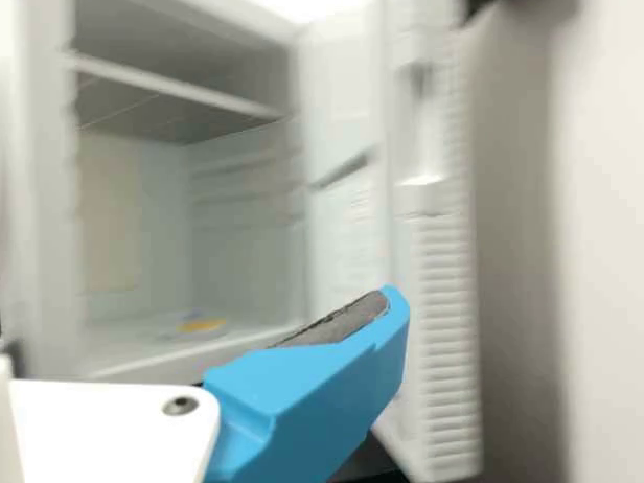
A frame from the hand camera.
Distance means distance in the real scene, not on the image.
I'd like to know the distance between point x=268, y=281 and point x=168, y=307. 6.8 inches
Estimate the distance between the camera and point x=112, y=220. 23.4 inches
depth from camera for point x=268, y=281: 22.1 inches
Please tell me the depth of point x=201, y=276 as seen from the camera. 25.3 inches
